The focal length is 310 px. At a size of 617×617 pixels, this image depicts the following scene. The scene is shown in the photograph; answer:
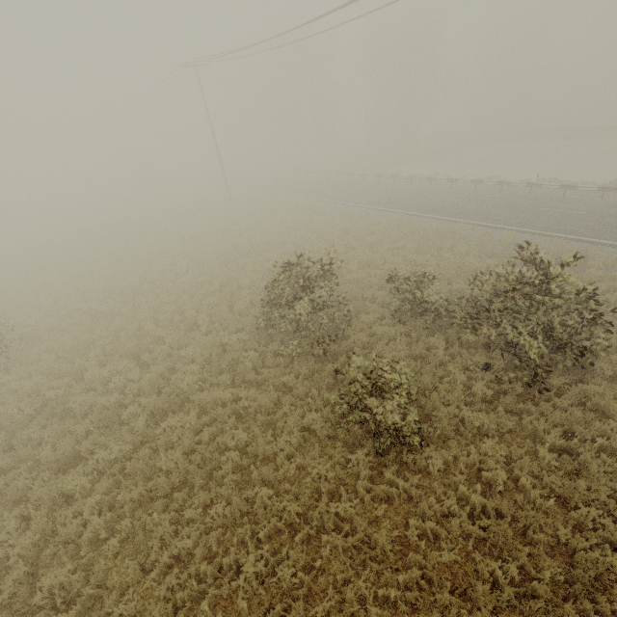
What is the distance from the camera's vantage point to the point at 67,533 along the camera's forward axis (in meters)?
6.56

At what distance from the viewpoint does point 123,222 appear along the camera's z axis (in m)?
30.9

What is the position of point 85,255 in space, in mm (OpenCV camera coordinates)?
(-16481, -3880, 22781)

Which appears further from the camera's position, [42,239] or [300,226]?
[42,239]

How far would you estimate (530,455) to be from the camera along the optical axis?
274 inches

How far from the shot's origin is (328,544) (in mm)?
5797

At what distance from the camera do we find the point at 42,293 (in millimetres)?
18062

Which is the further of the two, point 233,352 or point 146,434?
point 233,352

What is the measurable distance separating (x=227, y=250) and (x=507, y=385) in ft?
57.6

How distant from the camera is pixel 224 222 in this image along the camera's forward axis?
26250 mm

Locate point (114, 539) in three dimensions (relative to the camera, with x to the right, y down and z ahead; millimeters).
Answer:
(-3950, 4695, 6273)

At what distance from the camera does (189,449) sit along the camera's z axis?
8062mm

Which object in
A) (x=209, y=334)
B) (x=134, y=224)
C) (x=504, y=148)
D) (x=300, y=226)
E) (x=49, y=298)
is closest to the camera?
(x=209, y=334)

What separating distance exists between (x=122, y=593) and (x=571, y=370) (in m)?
11.3

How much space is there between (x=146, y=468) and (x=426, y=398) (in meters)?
7.11

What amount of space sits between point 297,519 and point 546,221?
19.7 meters

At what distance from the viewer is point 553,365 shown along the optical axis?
884 cm

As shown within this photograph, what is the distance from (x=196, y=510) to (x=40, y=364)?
31.8 ft

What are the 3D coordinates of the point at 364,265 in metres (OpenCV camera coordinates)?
(2.83, -2.15, 15.47)

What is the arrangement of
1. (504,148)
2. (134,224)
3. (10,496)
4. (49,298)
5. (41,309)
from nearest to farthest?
(10,496) → (41,309) → (49,298) → (134,224) → (504,148)

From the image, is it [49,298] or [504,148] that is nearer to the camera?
[49,298]

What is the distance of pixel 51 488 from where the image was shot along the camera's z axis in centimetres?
722
